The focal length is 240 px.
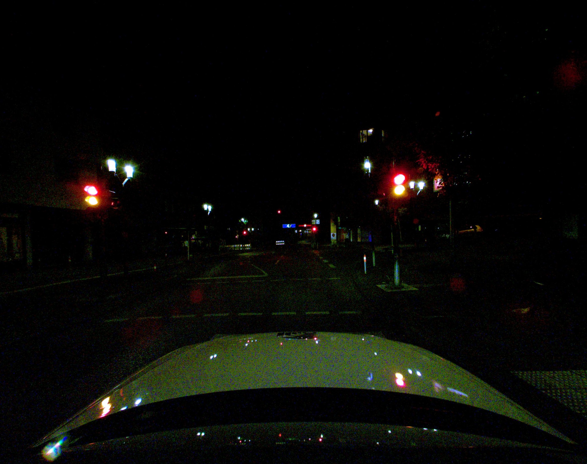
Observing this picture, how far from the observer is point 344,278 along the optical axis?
902 cm

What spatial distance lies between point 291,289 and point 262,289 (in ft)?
3.01

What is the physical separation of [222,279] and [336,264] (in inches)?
256

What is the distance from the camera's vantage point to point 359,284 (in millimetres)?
7647

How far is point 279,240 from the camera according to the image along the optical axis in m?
60.3

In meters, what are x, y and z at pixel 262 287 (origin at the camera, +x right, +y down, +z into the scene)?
(-0.99, 1.77, 7.83)

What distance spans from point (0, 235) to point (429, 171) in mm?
19311

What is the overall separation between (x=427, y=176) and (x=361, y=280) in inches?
156

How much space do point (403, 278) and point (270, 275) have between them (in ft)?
17.2

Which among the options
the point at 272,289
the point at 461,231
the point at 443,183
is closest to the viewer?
the point at 443,183

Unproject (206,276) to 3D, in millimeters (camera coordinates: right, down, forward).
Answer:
(-3988, 2017, 11106)

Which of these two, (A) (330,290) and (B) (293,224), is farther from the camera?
(B) (293,224)

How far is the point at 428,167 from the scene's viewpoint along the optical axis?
5.04 m

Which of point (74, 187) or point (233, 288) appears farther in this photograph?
point (74, 187)

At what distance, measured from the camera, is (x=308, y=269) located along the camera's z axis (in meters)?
12.1

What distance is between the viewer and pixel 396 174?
7043 mm

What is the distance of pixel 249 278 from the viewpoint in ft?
31.9

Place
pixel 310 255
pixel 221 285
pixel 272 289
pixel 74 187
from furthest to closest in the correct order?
pixel 310 255 > pixel 74 187 > pixel 221 285 > pixel 272 289

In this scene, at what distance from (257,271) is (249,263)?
4.75 m

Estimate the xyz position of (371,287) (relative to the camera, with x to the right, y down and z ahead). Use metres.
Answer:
(2.30, 1.62, 7.12)

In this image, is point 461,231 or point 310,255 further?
point 461,231

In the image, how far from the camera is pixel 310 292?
680cm

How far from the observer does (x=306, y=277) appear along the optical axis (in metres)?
9.69
